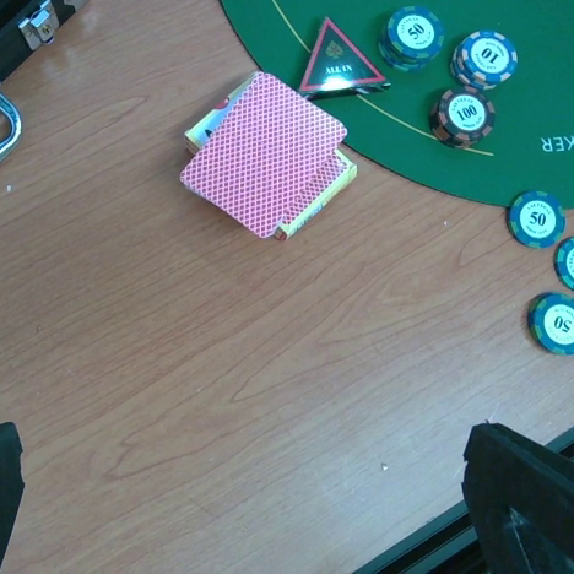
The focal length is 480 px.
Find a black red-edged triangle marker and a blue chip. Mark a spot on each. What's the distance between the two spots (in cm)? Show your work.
Black red-edged triangle marker: at (337, 70), depth: about 32.4 cm
Blue chip: at (536, 217), depth: about 32.4 cm
Difference in the image plane: about 16.9 cm
Depth difference = 32.4 - 32.4 = 0.0 cm
Distance = sqrt(difference in the image plane^2 + depth difference^2) = sqrt(16.9^2 + 0.0^2) = 16.9 cm
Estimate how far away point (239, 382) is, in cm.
29.5
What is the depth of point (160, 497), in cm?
27.9
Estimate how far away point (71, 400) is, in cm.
28.5
